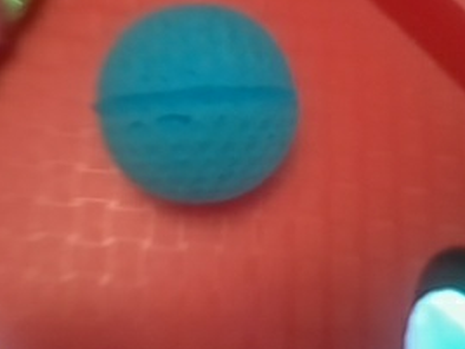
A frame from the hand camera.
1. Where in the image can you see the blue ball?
<196, 103>
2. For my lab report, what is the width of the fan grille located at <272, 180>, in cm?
not in view
